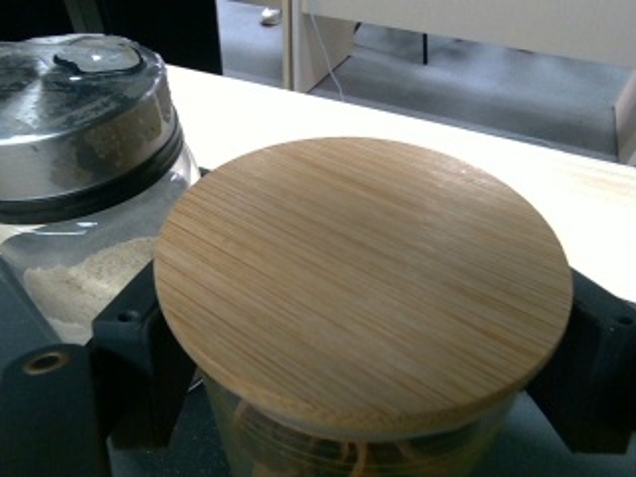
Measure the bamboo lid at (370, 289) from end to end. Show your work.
Real span ≈ 5.7 cm
Endpoints: (158, 289), (569, 289)
Span in the image = 569 - 158 = 411 px
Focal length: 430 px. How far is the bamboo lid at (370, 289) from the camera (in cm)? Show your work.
Depth = focal length · real span / span in the image = 430 · 5.7 / 411 = 6.0 cm
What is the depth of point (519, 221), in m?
0.07
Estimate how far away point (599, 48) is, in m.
1.22
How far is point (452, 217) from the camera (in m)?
0.07
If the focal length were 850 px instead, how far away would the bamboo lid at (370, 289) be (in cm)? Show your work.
Depth = focal length · real span / span in the image = 850 · 5.7 / 411 = 11.8 cm
